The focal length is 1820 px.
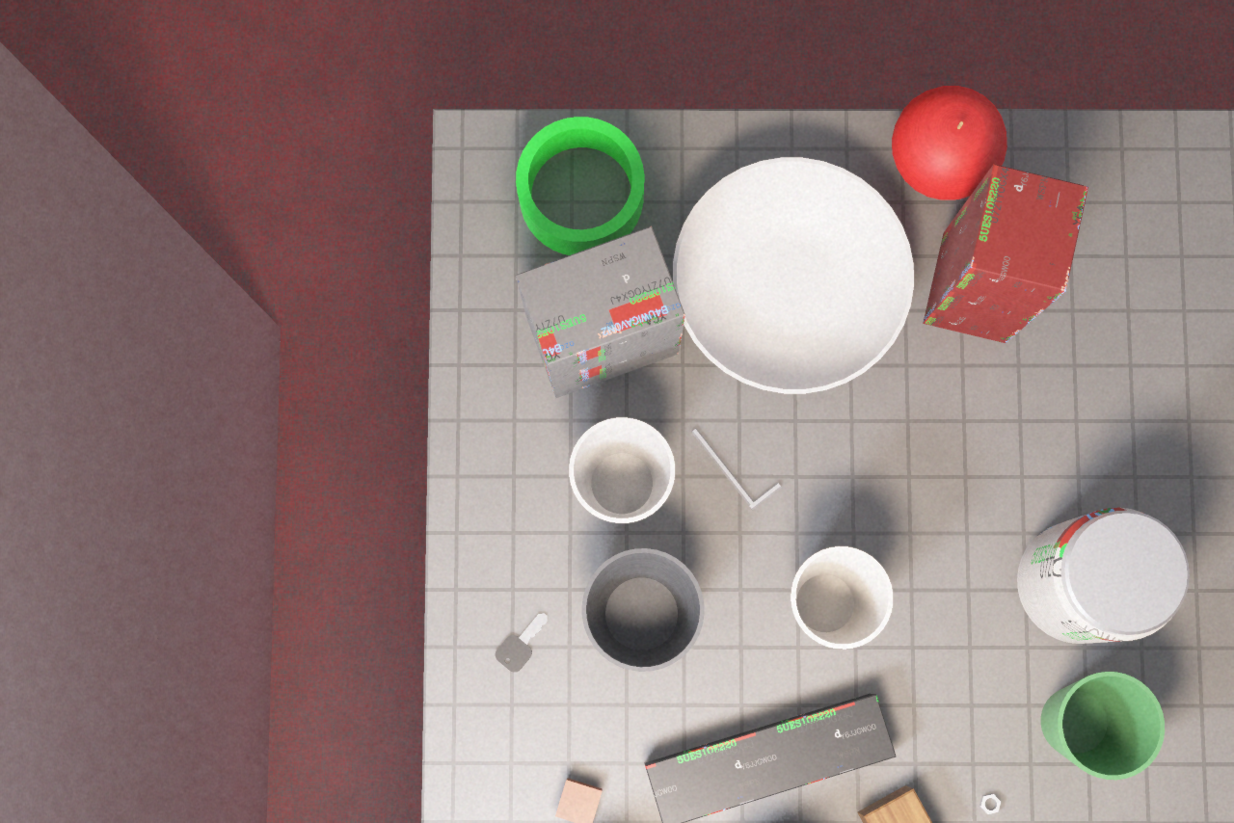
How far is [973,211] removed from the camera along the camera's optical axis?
122.6 cm

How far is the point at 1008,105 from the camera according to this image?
2.355m

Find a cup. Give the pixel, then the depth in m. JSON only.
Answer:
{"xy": [1105, 725], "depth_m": 1.311}

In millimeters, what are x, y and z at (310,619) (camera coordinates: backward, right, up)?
(-2261, -381, -258)

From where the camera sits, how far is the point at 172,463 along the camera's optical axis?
1.755 m

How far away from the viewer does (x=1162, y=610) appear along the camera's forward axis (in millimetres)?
1190

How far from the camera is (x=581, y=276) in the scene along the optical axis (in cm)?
121.0

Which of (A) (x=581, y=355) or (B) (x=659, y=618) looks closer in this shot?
(A) (x=581, y=355)

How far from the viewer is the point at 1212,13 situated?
2372 millimetres

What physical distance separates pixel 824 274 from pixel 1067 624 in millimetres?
315

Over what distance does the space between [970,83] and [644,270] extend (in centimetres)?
127.4

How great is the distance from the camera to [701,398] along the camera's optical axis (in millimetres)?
1349

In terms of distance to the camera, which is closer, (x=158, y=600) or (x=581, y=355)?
(x=581, y=355)

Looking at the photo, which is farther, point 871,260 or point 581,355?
point 871,260

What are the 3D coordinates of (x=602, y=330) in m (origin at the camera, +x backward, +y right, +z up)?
(-1.205, -0.010, 0.054)

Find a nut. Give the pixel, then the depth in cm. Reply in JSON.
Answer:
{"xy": [983, 804], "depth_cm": 130.0}

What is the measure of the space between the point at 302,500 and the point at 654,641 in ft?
3.454

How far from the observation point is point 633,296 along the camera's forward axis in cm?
120.8

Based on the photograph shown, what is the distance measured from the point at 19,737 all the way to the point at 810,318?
652mm
